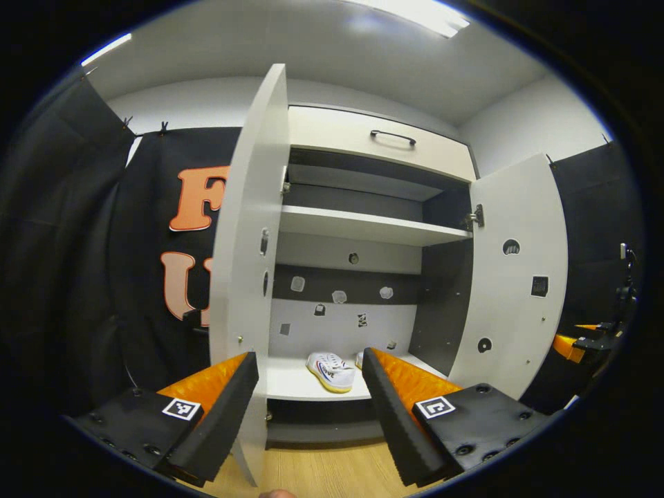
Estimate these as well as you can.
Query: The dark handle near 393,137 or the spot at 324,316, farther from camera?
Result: spot at 324,316
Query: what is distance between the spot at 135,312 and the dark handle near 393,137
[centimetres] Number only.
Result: 107.9
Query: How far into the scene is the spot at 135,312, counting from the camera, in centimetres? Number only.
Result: 56.5
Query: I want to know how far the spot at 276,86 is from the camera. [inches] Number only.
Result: 7.0
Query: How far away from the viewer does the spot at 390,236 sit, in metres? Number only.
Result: 0.609
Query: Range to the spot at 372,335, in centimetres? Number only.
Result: 70.5
